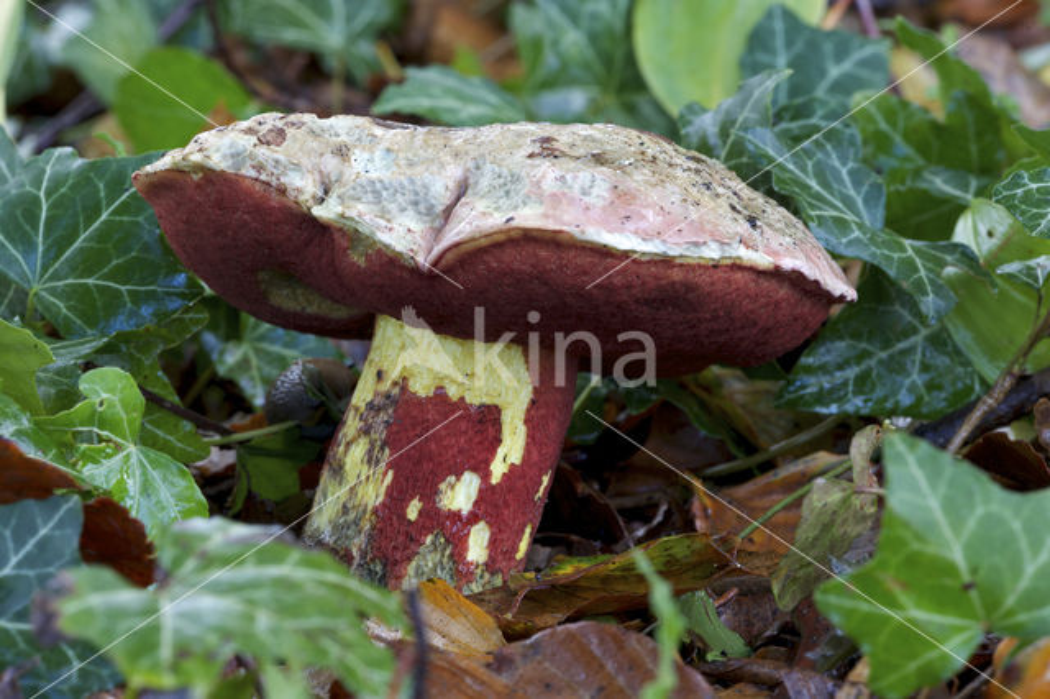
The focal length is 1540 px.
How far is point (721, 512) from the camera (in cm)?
32.6
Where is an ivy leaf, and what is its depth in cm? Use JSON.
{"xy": [860, 215], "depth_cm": 32.9}
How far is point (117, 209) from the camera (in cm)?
32.1
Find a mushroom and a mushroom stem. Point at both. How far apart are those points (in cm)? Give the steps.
Mushroom: pixel (479, 301), depth ≈ 26.8 cm
Mushroom stem: pixel (443, 460), depth ≈ 28.8 cm
Offset in the image plane ≈ 3.0 cm
Depth offset = 28.8 - 26.8 = 2.0 cm
Straight-line distance = √(offset in the image plane² + depth offset²) = √(3.0² + 2.0²) = 3.6 cm
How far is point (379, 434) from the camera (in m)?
0.292
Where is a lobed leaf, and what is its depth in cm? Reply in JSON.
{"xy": [881, 361], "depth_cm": 33.2}
